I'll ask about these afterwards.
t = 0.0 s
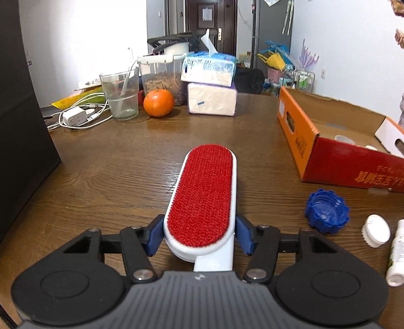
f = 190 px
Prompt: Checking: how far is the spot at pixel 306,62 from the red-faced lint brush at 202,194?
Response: 95.2 inches

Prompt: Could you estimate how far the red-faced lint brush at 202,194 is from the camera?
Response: 6.0 inches

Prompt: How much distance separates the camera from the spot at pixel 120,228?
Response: 7.2 inches

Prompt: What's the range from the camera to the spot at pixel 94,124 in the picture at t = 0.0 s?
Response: 14.9 inches

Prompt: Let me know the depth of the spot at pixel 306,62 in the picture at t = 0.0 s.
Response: 71.6 inches

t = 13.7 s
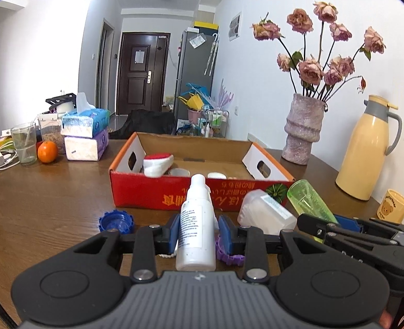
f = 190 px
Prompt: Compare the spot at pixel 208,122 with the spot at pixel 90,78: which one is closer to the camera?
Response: the spot at pixel 208,122

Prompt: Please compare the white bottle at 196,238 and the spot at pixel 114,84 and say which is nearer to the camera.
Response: the white bottle at 196,238

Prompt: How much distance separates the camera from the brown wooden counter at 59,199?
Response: 11.7 inches

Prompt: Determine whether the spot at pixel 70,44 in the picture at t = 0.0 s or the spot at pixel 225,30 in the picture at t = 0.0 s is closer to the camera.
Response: the spot at pixel 70,44 in the picture at t = 0.0 s

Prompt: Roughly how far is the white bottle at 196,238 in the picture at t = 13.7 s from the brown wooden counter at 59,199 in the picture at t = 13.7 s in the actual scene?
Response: 12.9 inches

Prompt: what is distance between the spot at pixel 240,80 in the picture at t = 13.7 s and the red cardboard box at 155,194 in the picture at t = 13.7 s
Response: 74.5 inches

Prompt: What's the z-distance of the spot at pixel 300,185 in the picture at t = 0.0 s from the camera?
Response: 9.2 inches

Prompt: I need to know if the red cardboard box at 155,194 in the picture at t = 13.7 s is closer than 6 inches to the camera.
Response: nope

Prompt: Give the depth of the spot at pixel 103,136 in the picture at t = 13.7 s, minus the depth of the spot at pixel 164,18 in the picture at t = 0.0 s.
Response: -81.6 inches

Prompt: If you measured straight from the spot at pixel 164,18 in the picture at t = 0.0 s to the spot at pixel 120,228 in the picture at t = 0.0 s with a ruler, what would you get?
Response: 140.1 inches

